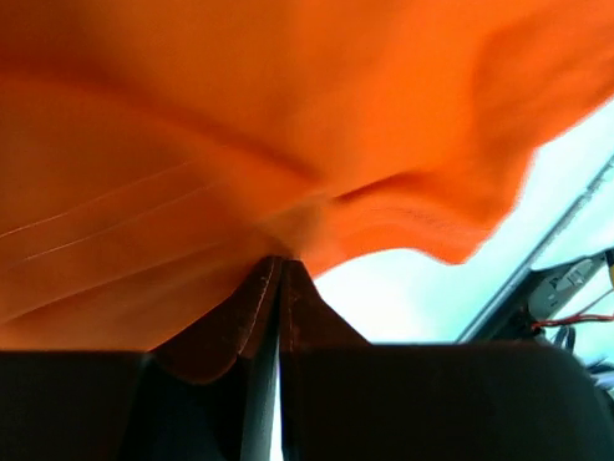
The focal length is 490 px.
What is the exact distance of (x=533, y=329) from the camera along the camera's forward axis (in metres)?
0.38

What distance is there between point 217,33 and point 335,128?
45 mm

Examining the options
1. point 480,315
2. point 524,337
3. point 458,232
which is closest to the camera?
point 458,232

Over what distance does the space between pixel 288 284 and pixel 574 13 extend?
12.5cm

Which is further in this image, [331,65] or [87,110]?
[331,65]

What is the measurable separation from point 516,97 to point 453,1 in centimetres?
5.2

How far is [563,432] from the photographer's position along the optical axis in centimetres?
3.2

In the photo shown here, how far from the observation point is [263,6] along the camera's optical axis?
3.94 inches

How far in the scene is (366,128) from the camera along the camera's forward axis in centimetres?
14.0

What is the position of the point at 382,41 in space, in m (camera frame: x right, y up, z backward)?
(0.020, 0.049, -0.124)

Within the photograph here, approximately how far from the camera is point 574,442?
0.03 metres

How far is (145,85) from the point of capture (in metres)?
0.10

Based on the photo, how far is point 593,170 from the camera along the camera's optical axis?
0.24 meters

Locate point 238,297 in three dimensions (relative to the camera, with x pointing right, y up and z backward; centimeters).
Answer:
(-1.6, -1.5, -11.1)

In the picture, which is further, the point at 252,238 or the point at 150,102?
the point at 252,238

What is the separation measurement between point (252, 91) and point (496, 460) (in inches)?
3.85

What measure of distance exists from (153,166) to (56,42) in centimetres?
3.5

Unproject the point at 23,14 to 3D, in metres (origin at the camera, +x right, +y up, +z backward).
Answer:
(-0.049, 0.037, -0.082)

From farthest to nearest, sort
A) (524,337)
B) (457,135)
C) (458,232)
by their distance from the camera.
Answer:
(524,337) > (458,232) > (457,135)

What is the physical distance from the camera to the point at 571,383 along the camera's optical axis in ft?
0.11

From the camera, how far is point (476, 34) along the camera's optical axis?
0.14m

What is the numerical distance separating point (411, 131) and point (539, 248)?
0.565ft

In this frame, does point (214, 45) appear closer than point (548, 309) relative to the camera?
Yes
